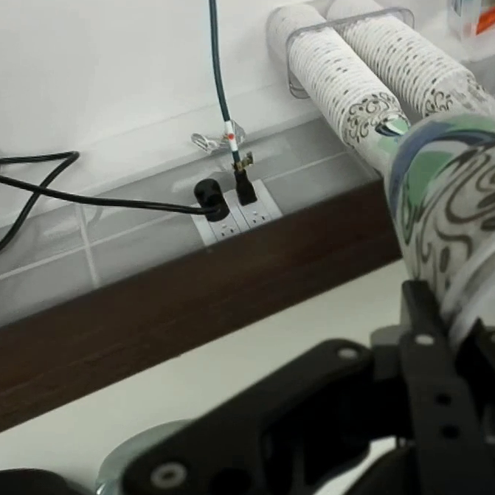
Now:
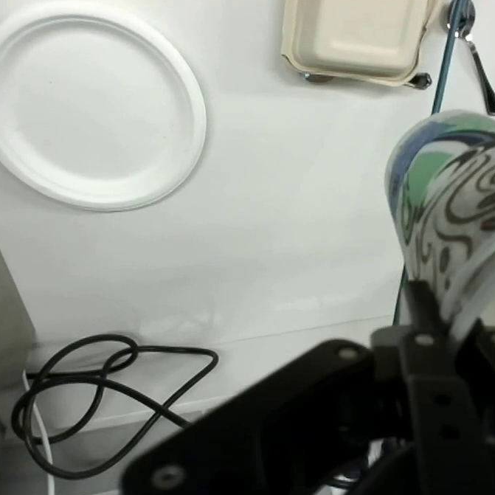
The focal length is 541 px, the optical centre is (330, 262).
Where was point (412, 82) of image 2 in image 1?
out of view
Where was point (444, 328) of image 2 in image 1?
on the gripper
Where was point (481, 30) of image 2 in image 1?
out of view
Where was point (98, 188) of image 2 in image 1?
out of view
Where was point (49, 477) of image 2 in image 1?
out of view
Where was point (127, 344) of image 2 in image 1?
out of view
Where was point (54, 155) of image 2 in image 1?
out of view
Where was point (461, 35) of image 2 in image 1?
out of view
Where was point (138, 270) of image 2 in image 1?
out of view
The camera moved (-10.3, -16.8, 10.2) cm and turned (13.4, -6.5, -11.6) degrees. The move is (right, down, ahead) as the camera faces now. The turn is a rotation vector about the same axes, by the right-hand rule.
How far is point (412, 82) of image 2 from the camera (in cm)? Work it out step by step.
In image 1: out of view, so can't triangulate
Estimated depth ≈ 62.9 cm
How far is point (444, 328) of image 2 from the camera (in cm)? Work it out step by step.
In image 1: it moves with the camera, so can't triangulate
Estimated depth ≈ 14.0 cm
